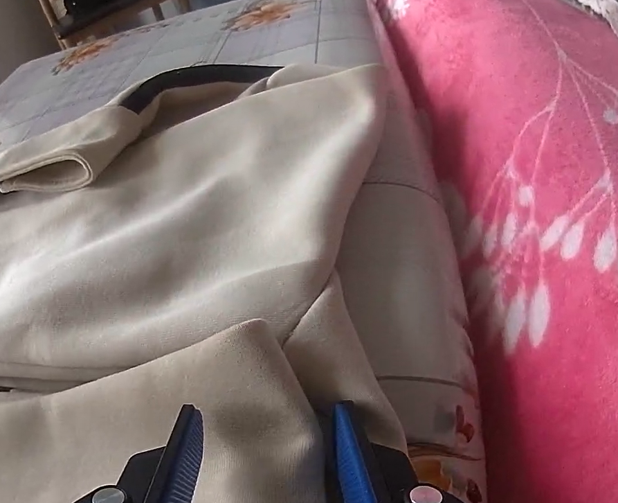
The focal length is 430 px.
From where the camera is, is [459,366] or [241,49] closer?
[459,366]

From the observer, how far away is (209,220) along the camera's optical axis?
0.190 metres

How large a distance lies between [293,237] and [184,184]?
8.3 cm

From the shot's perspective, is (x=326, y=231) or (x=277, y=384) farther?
(x=326, y=231)

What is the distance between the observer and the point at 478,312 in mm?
182

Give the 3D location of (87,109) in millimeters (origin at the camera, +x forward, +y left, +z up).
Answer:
(361, 212, 147)

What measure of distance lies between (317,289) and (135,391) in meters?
0.073

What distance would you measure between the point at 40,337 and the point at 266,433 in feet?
0.369

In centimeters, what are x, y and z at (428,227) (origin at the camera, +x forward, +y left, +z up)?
(19.0, -5.5, 1.2)

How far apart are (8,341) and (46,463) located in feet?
0.196

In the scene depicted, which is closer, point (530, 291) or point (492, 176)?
point (530, 291)

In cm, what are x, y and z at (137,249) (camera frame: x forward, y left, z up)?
(17.9, 7.6, 0.3)

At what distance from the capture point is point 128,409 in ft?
0.435

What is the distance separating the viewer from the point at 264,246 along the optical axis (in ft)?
0.557

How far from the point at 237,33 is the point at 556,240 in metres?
0.388

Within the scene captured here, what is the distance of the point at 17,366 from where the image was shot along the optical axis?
15.3cm

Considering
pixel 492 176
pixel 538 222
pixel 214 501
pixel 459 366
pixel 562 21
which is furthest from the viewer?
pixel 562 21

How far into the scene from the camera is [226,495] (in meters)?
0.101

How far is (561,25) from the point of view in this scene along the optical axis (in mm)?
274

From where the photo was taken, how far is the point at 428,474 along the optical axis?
11.6 cm

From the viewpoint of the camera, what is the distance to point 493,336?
0.555 ft

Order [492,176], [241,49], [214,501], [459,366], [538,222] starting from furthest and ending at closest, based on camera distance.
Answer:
1. [241,49]
2. [492,176]
3. [538,222]
4. [459,366]
5. [214,501]

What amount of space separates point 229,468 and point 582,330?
133mm
